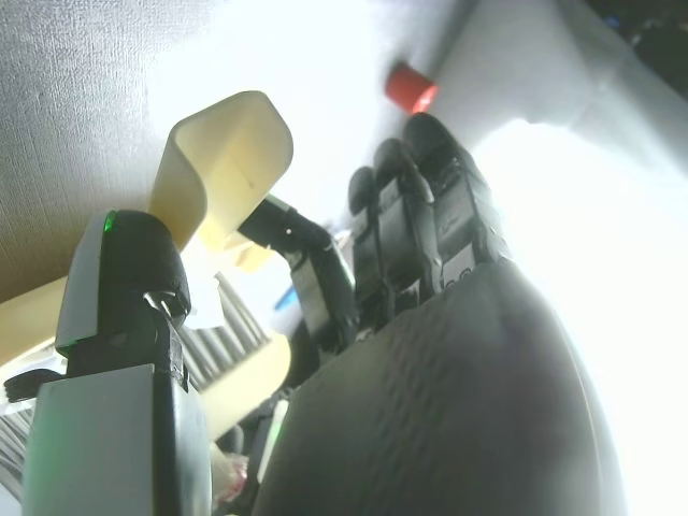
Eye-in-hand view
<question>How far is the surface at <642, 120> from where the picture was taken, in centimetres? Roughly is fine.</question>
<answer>27 cm</answer>
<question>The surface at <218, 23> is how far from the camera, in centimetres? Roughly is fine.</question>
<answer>14 cm</answer>
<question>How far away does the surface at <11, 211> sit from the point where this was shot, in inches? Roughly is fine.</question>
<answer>5 in</answer>
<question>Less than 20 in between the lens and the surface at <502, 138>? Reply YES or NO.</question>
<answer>YES</answer>
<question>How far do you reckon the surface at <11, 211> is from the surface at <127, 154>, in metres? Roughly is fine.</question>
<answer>0.05 m</answer>
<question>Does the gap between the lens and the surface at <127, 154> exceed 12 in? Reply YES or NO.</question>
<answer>NO</answer>
